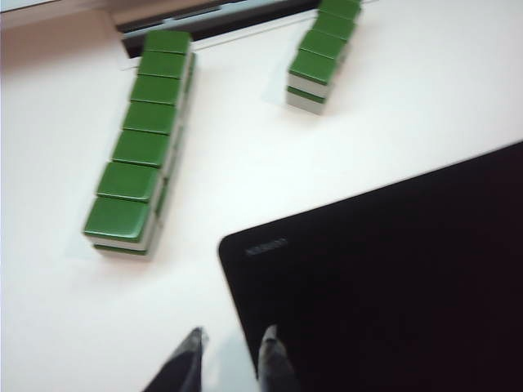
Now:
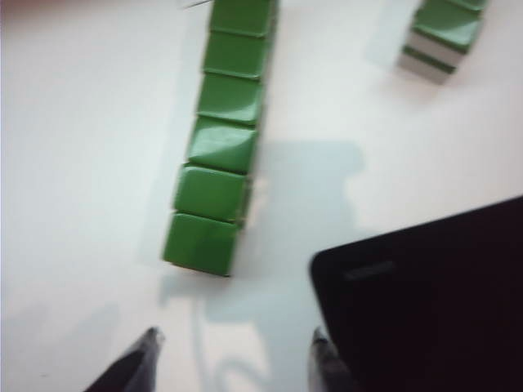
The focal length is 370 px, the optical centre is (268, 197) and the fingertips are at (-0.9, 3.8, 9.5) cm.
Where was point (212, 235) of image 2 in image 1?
[128, 210]
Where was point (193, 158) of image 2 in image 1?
[116, 156]
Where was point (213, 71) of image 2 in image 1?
[138, 100]
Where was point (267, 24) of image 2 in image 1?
[184, 70]
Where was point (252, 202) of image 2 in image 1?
[169, 201]
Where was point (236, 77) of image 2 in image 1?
[156, 103]
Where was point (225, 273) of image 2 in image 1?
[141, 245]
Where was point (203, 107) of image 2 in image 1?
[128, 124]
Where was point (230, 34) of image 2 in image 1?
[153, 76]
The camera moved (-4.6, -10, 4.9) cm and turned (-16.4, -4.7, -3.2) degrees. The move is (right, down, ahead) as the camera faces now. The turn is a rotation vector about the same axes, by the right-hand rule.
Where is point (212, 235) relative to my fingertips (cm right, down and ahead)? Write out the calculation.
Same point in image 1: (128, 210)
Lens distortion: small
With the camera's turn undone = (128, 210) rotated by (16.4, 4.7, 3.2) degrees = (160, 96)
Shift in y = 96 − 235 = -139 px
Pixels from centre = 96 − 197 = -101 px
Depth = (focal length × move down − pixels from centre × move ahead) ÷ shift = (370 × (-10) − (-101) × 4.9) ÷ (-139) = (-3700 − (-494.9)) ÷ (-139) = -3205.1 ÷ (-139) = 23.1 cm
Right of the camera = (x − centre x) × depth ÷ focal length = (212 − 268) × 23.1 ÷ 370 = -3.5 cm
Down from the camera = (y − centre y) × depth ÷ focal length = (235 − 197) × 23.1 ÷ 370 = 2.4 cm
Offset = (right, down, depth) − fingertips = (-3.5, 2.4, 23.1) − (-0.9, 3.8, 9.5) = (-2.6, -1.4, 13.6) cm
If I closed now, would that point be between the fingertips? no
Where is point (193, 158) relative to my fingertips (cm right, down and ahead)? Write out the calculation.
Same point in image 1: (116, 156)
Lens distortion: small
With the camera's turn undone = (116, 156) rotated by (16.4, 4.7, 3.2) degrees = (146, 37)
Shift in y = 37 − 158 = -121 px
Pixels from centre = 37 − 197 = -160 px
Depth = (focal length × move down − pixels from centre × move ahead) ÷ shift = (370 × (-10) − (-160) × 4.9) ÷ (-121) = (-3700 − (-784)) ÷ (-121) = -2916 ÷ (-121) = 24.1 cm
Right of the camera = (x − centre x) × depth ÷ focal length = (193 − 268) × 24.1 ÷ 370 = -4.9 cm
Down from the camera = (y − centre y) × depth ÷ focal length = (158 − 197) × 24.1 ÷ 370 = -2.5 cm
Offset = (right, down, depth) − fingertips = (-4.9, -2.5, 24.1) − (-0.9, 3.8, 9.5) = (-4.0, -6.3, 14.6) cm
If I closed now, would that point be between the fingertips? no
